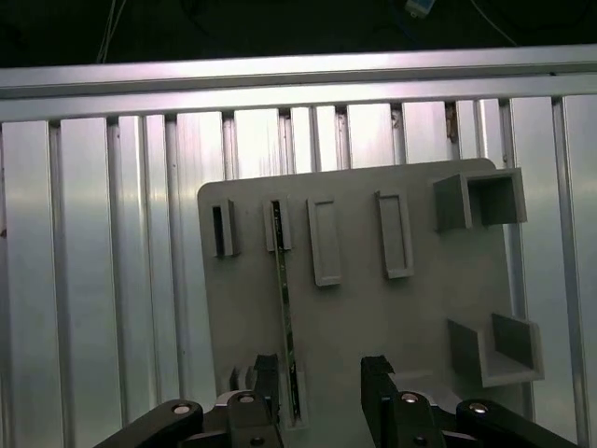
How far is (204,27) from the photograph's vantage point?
42.93 inches

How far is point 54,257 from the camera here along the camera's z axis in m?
0.25

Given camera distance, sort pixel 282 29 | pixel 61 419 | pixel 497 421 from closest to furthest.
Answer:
pixel 497 421
pixel 61 419
pixel 282 29

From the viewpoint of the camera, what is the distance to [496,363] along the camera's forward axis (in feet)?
0.76

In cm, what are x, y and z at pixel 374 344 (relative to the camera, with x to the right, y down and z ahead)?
(5.2, 7.9, 24.9)

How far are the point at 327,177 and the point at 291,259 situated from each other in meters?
0.06

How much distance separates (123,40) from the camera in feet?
3.57

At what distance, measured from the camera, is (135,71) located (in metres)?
0.26

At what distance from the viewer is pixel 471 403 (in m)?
0.10

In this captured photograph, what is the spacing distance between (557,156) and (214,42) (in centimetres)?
105.6

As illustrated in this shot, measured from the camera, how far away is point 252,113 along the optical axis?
0.26m

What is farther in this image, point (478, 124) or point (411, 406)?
point (478, 124)

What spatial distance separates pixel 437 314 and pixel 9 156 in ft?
1.03

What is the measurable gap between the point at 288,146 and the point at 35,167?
17.6 cm

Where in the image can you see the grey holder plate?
(373,327)

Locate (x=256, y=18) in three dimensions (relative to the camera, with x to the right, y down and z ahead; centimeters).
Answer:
(-12.6, -62.7, 109.2)

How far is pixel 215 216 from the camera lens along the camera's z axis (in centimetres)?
22.9

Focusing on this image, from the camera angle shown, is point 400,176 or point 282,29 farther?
point 282,29
